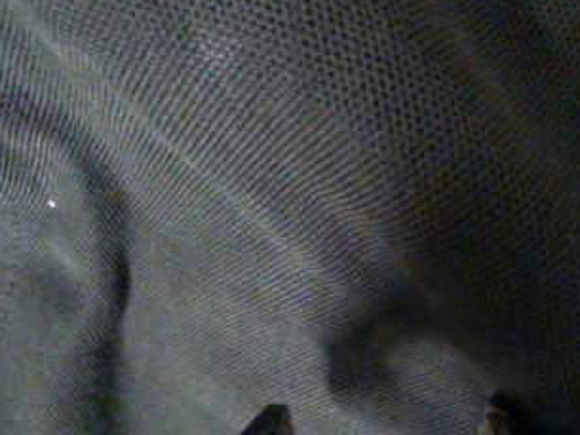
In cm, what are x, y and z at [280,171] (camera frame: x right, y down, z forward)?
(-0.1, -0.7, 9.5)

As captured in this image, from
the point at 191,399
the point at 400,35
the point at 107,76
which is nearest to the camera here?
the point at 400,35

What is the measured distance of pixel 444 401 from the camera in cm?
10.7

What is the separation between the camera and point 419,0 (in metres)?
0.08

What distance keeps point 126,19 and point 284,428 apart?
6.3 cm

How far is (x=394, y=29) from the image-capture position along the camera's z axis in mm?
80

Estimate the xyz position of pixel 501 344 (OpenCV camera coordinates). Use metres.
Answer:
(0.034, 0.020, 0.094)

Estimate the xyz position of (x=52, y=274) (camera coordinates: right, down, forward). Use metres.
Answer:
(-0.051, 0.013, 0.146)

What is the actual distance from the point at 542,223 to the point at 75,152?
0.09m

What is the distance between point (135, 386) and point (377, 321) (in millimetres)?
72

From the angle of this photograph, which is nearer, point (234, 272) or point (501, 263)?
point (501, 263)

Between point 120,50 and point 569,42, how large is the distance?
0.07 m

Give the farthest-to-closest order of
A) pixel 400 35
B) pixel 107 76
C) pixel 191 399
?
pixel 191 399 → pixel 107 76 → pixel 400 35

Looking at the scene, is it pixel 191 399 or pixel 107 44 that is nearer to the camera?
pixel 107 44

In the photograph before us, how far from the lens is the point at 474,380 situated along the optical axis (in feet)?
0.34

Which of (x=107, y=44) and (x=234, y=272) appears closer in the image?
(x=107, y=44)

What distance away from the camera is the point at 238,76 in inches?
3.48

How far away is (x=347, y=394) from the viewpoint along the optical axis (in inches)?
4.51

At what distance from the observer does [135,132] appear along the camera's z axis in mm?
112

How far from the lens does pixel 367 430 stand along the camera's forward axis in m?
0.12

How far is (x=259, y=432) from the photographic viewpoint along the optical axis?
86 mm

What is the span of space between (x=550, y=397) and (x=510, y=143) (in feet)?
0.14

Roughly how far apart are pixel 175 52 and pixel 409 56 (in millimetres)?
33
